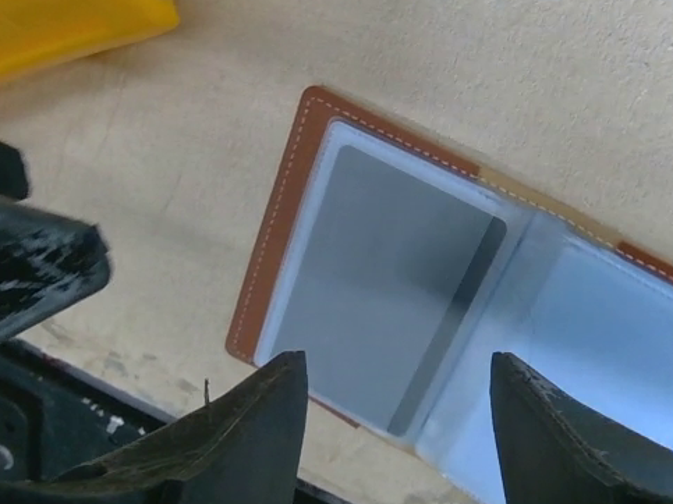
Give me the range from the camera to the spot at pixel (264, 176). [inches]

Looks like 8.0 inches.

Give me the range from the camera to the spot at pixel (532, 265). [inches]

Looks like 6.4 inches.

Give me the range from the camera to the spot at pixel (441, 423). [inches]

Looks like 7.7 inches.

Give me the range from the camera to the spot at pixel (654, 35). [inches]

Looks like 5.6 inches.

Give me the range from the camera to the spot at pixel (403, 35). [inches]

Looks like 6.6 inches.

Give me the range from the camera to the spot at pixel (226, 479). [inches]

Looks like 3.1 inches.

